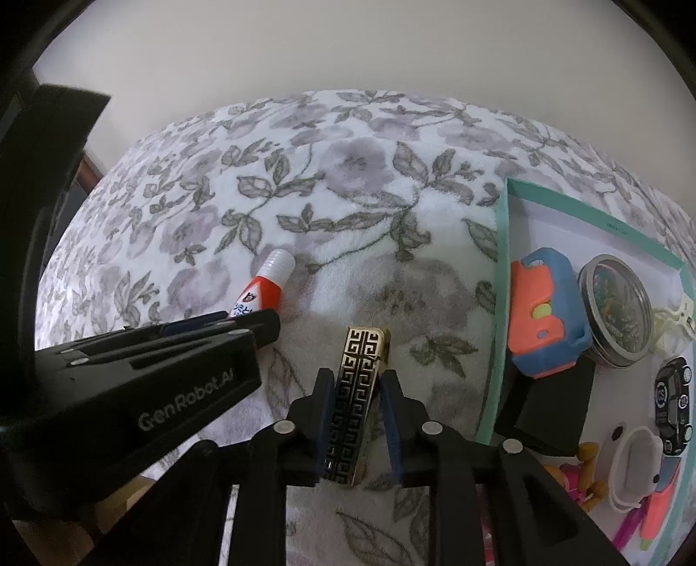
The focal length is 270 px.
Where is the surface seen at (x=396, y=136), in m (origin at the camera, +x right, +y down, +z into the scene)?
(0.043, -0.168, 0.224)

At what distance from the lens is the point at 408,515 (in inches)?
4.16

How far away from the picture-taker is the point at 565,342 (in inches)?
3.09

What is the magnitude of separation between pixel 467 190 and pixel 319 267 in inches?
5.14

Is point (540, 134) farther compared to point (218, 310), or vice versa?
point (540, 134)

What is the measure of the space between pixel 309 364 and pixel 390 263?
7.9cm

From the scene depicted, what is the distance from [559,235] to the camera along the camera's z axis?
0.504 ft

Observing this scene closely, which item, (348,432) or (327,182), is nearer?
(348,432)

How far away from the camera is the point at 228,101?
362 millimetres

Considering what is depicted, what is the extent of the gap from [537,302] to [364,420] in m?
0.10

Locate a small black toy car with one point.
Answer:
(673, 405)

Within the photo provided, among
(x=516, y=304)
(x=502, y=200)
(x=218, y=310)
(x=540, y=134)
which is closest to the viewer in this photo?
(x=516, y=304)

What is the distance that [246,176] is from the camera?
23.0 cm

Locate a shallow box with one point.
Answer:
[503,244]

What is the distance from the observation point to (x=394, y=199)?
7.37 inches

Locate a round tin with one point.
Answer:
(618, 314)

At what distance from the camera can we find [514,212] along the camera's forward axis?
163 mm

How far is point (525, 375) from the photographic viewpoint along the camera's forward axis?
102 millimetres

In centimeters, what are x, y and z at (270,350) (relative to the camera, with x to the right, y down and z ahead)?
(-4.9, 2.6, 15.3)

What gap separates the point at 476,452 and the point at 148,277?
0.28 meters
